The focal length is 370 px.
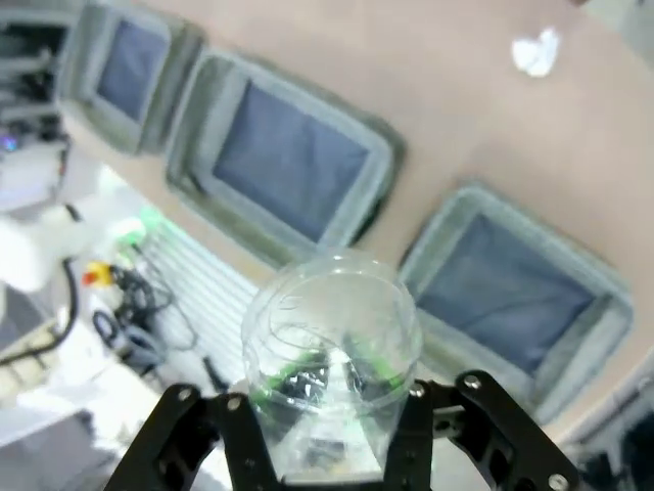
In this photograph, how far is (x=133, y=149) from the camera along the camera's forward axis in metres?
0.513

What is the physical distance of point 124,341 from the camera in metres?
0.977

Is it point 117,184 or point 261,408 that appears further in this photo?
point 117,184

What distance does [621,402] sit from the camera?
3.986 ft

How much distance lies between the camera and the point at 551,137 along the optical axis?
1.266 feet

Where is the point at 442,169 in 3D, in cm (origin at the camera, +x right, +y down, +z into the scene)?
(14.9, -10.8, 44.9)

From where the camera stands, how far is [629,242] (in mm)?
379

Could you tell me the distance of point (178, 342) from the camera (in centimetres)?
94.4

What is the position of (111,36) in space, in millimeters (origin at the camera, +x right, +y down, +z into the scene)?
(-414, -425, 554)

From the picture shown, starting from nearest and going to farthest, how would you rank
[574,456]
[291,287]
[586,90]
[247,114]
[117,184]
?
[291,287]
[586,90]
[247,114]
[117,184]
[574,456]

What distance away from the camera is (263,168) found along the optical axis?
53.3 centimetres

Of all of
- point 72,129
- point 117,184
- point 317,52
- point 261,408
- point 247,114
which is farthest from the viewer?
point 117,184

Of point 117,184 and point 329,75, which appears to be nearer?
point 329,75

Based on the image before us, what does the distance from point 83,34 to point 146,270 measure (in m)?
0.592

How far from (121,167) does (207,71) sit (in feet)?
1.070

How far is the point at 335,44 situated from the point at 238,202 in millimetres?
275

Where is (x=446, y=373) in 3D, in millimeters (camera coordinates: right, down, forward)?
(155, 151, 444)

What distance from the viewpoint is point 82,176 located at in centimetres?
202.2

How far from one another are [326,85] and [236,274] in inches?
18.37

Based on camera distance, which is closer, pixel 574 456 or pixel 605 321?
pixel 605 321

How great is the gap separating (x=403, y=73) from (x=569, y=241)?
306mm

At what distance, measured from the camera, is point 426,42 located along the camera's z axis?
0.404m

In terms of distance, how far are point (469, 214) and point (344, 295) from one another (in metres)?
0.376
